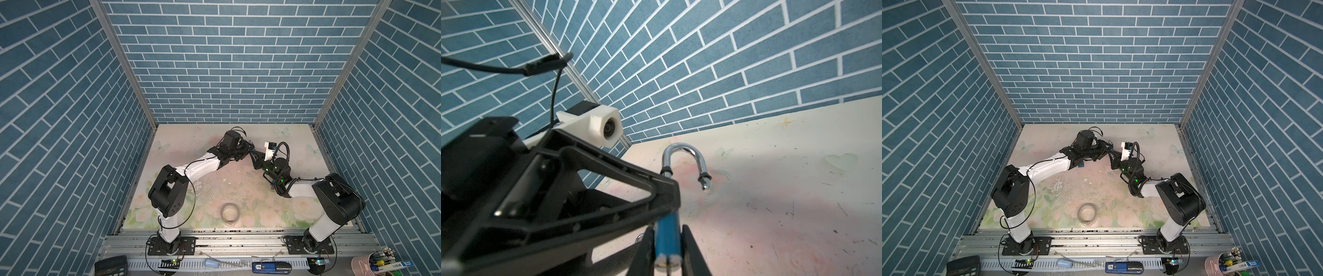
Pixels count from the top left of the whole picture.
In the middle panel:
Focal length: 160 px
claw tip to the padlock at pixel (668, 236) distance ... 19 millimeters.
